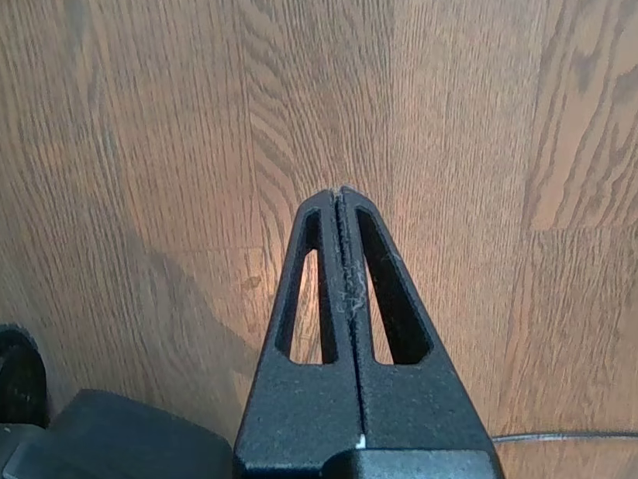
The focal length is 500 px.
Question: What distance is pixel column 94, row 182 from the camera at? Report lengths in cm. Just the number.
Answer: 45.8

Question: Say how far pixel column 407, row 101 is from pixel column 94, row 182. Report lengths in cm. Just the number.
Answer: 29.7

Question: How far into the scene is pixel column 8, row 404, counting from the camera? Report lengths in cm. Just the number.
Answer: 46.6

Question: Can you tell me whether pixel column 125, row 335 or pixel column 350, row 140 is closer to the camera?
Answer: pixel column 350, row 140

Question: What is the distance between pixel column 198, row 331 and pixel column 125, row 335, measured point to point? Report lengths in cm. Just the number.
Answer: 7.9

